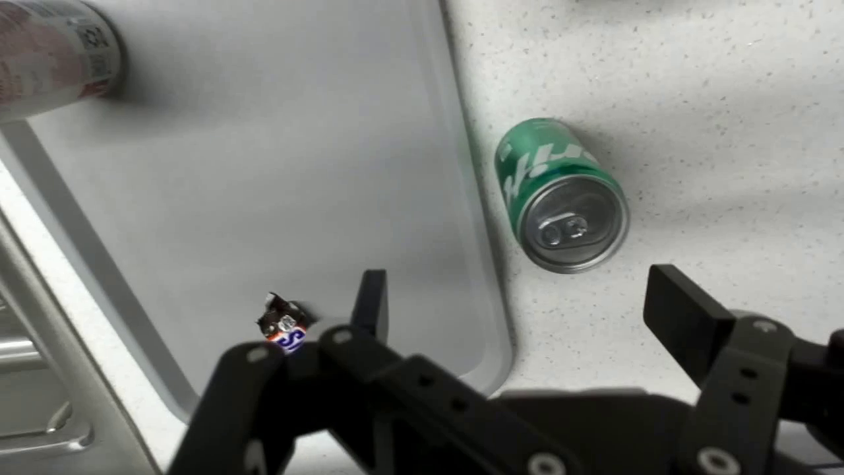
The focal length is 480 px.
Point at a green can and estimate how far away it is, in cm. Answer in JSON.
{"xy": [553, 190], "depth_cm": 22.0}
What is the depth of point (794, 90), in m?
0.29
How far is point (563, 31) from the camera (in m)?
0.29
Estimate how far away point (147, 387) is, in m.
0.43
